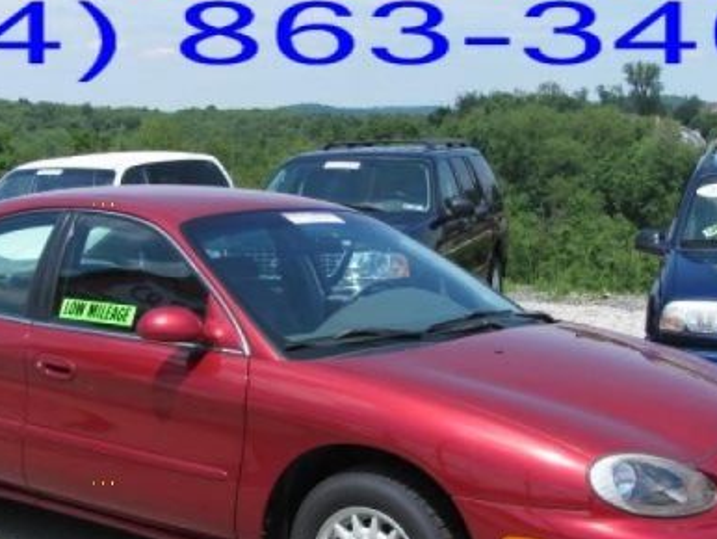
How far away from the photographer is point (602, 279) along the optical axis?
18413 mm

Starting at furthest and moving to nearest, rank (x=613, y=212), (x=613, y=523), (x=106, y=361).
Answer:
(x=613, y=212), (x=106, y=361), (x=613, y=523)

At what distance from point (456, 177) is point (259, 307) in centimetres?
779

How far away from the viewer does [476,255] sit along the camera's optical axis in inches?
498

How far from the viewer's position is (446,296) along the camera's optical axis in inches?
209

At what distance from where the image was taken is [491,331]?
5020mm

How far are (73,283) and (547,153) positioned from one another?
7034 cm

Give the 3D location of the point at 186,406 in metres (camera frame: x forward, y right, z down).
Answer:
(4.58, -0.63, 0.50)

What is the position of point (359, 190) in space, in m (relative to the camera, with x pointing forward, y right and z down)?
(11.60, 0.01, -0.73)

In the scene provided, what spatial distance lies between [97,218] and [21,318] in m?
0.53

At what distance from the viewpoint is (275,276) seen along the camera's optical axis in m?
4.90

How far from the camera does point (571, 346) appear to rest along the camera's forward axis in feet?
16.2

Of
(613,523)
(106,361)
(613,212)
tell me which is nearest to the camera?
(613,523)

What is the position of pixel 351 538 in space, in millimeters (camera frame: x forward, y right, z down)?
(4196, -22, 898)

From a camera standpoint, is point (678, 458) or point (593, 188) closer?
point (678, 458)

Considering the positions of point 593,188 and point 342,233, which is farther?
point 593,188

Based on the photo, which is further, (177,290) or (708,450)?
(177,290)

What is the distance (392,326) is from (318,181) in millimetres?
6973

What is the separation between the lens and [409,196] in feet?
37.8

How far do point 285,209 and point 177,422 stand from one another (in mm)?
1193

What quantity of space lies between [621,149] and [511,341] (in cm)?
7439

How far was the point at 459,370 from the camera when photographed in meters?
4.39

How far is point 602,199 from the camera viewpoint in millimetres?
65366
